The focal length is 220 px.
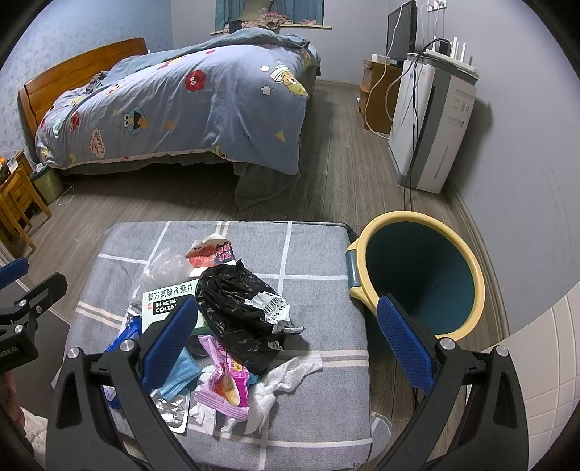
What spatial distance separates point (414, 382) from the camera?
2.40 inches

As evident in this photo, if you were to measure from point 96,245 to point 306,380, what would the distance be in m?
0.915

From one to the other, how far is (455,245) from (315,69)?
1822 mm

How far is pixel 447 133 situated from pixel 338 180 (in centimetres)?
53.7

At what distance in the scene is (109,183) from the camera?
0.940 metres

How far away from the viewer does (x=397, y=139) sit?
3.102 ft

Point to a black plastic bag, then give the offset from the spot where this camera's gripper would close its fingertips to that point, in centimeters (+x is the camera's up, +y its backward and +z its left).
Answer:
(236, 301), offset (-3.5, -11.0, 5.8)

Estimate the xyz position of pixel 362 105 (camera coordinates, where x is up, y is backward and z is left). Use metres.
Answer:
(0.982, -1.381, -0.561)

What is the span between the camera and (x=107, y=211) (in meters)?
0.790

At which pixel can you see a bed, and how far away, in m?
(174, 98), 0.559 m

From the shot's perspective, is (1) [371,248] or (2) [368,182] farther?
(2) [368,182]

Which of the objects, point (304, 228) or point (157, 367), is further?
point (304, 228)

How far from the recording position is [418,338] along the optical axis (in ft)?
0.226

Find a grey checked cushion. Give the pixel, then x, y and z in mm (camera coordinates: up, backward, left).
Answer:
(319, 254), at (-28, -368, -54)

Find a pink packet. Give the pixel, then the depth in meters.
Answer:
(225,384), 0.172 meters

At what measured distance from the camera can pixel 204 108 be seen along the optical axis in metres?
0.567

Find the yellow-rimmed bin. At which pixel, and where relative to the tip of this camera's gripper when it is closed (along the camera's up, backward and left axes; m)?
(421, 275), offset (-0.055, -0.323, -0.314)

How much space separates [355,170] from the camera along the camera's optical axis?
969 millimetres

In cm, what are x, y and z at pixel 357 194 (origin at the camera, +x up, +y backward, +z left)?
(17.3, -85.2, -28.2)

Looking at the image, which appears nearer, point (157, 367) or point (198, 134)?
point (157, 367)

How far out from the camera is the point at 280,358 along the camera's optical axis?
0.259 metres

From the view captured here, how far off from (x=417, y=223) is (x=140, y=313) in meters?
0.527
